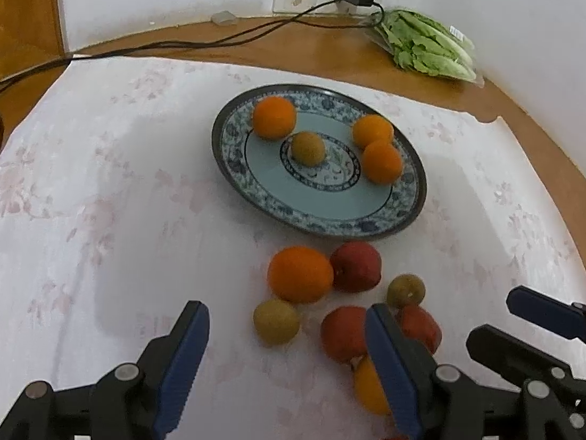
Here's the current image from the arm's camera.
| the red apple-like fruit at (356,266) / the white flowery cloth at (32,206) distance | 22.3 cm |
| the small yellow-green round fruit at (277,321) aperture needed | 2.5 cm |
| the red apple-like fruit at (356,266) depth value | 18.3 cm |
